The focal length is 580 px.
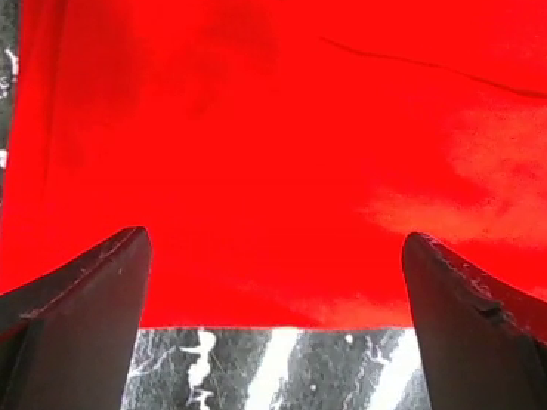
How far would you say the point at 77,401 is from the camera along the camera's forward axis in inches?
3.95

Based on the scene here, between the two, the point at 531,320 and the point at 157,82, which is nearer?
the point at 531,320

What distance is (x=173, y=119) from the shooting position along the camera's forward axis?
165 millimetres

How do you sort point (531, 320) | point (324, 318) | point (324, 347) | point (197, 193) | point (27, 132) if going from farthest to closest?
point (324, 347) → point (324, 318) → point (197, 193) → point (27, 132) → point (531, 320)

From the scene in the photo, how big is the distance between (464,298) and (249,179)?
9.5 centimetres

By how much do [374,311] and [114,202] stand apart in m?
0.11

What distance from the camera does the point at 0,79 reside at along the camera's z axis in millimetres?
150

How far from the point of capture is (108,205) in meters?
0.17

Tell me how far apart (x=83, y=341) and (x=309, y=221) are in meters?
0.11

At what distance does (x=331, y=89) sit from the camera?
0.573 ft

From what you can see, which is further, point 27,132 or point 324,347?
point 324,347

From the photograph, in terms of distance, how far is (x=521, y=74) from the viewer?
194 millimetres

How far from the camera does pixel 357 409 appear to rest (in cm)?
28.0

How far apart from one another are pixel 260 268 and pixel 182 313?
0.03 meters

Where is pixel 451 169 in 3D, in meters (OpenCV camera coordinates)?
(0.064, -0.013, 0.207)

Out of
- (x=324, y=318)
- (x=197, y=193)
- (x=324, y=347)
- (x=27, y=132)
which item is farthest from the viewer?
(x=324, y=347)

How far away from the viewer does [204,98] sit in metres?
0.16

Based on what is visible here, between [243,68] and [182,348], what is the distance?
0.11m

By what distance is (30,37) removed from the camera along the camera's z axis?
145 millimetres

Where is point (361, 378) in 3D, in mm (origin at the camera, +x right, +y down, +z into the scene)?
(40, 79, 267)

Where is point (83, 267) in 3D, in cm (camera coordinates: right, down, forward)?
(-3.7, 1.2, 11.3)

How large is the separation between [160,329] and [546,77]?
16.5 cm
